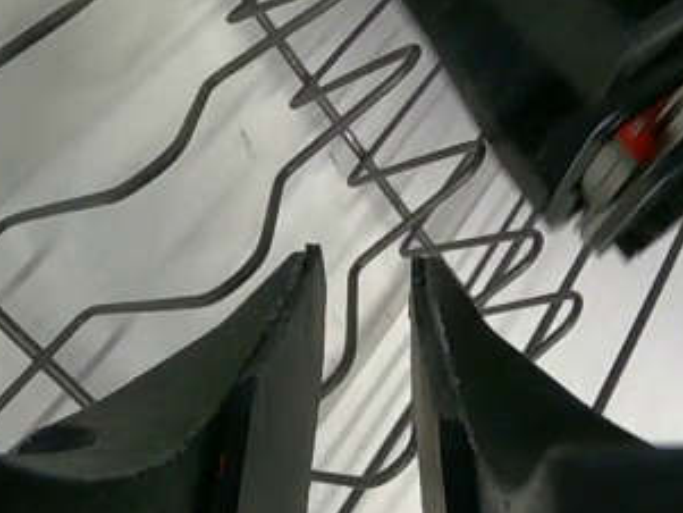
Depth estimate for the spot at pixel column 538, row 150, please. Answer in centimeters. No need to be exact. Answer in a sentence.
Relative to the camera, the spot at pixel column 538, row 150 sits at a depth of 19 cm.
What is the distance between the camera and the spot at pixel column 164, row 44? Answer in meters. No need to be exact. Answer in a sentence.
The spot at pixel column 164, row 44 has a depth from the camera of 0.26 m.
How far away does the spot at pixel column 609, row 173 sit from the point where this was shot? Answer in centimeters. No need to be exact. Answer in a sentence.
The spot at pixel column 609, row 173 lies at roughly 17 cm from the camera.
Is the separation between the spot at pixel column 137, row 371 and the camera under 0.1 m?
no
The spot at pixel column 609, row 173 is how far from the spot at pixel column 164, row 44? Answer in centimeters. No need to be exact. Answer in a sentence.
In the real scene, the spot at pixel column 164, row 44 and the spot at pixel column 609, row 173 are separated by 14 cm, point to point.
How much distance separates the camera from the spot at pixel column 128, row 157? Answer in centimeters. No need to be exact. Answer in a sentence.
From where the picture was taken, the spot at pixel column 128, row 157 is about 25 cm away.
